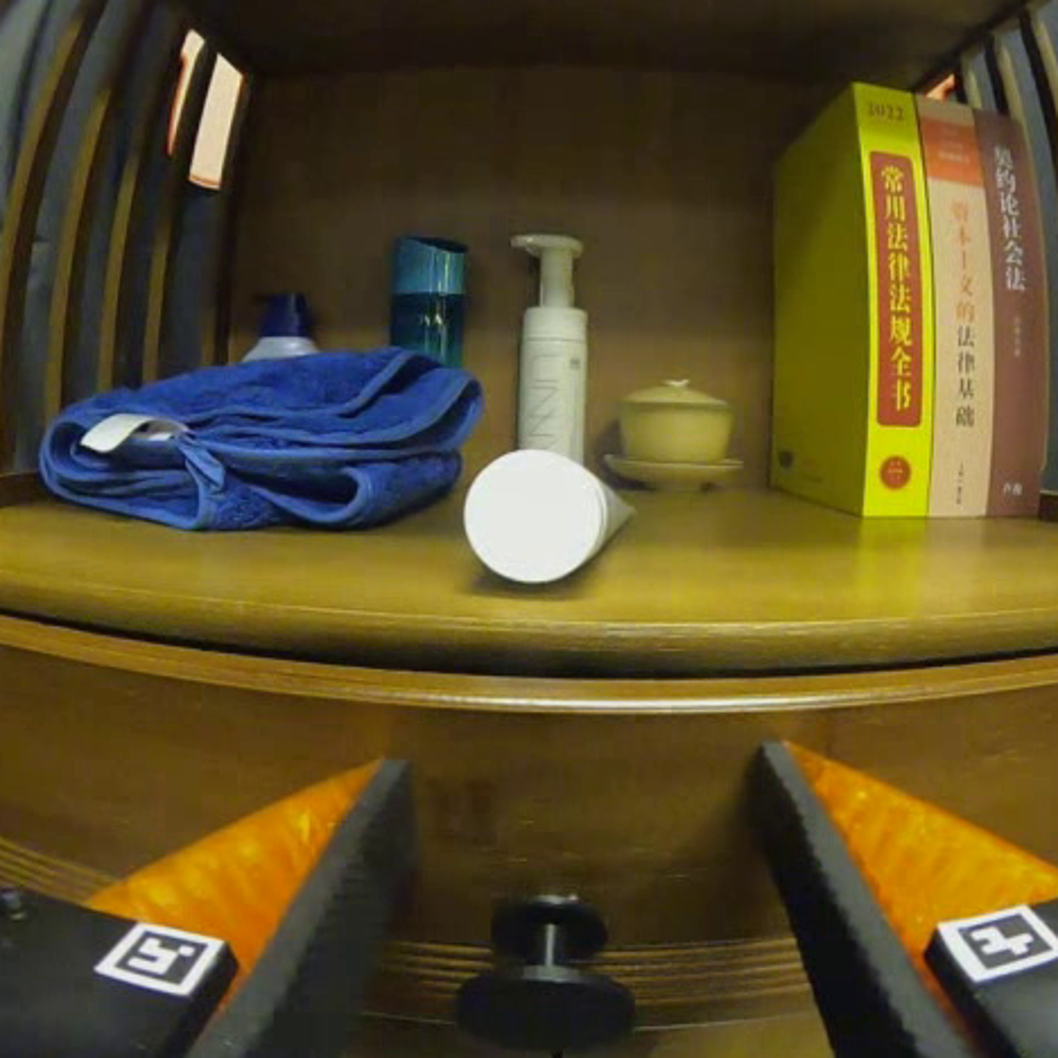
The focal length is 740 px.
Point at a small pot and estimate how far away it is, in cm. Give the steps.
Pixel: (679, 421)
Edges: (618, 421), (733, 421)
Apparent size = 733 − 618 = 115 px
Actual size ≈ 7.4 cm
Distance = focal length × actual size ÷ apparent size = 740 × 7.4 ÷ 115 = 47.6 cm
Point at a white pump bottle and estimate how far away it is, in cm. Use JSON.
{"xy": [548, 387], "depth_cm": 48.0}
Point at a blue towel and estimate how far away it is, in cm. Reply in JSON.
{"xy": [297, 437], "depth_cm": 28.4}
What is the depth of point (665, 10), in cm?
42.7
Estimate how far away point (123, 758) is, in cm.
15.3
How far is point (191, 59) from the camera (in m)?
0.415
